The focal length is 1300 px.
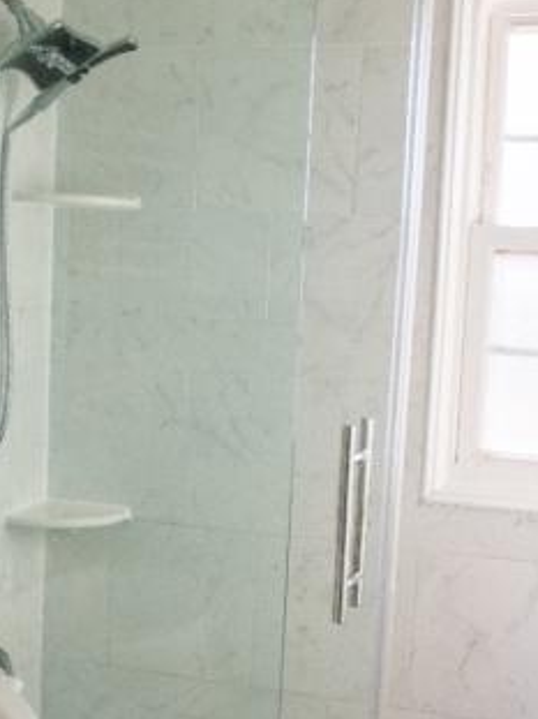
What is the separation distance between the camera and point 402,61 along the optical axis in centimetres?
235

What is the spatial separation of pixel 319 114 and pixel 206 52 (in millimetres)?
221

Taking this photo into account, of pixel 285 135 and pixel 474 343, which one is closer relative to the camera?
pixel 285 135

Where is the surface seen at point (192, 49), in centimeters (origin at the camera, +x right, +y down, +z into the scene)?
(-13, -51, 219)

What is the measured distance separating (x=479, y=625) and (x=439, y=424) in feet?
1.44

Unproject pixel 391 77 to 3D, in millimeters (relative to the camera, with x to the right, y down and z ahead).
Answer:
(217, -502, 2373)

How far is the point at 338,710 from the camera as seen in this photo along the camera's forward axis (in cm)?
240

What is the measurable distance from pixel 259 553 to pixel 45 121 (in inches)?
32.9

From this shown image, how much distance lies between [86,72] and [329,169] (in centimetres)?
46

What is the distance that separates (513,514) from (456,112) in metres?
0.85

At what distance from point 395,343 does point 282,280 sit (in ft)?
0.89

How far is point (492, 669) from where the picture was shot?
110 inches

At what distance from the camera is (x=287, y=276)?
87.2 inches

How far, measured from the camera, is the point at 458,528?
280 cm

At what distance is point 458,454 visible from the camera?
2900 millimetres

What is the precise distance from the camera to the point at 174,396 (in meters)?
2.26

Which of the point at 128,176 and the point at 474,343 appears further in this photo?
the point at 474,343

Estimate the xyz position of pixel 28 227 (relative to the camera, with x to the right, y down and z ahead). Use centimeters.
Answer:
(-42, -23, 228)

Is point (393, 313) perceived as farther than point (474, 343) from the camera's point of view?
No

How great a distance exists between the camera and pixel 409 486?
9.22ft

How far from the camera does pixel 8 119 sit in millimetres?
2252
